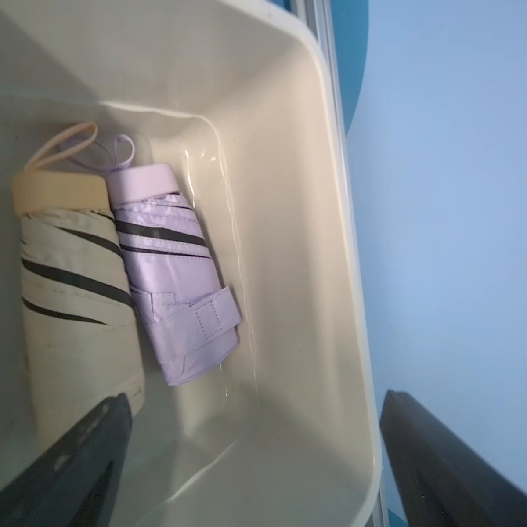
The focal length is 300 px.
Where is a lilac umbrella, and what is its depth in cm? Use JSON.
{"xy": [177, 273], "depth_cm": 20.6}
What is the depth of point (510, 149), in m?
0.235
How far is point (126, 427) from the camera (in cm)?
9.8
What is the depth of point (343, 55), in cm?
32.9
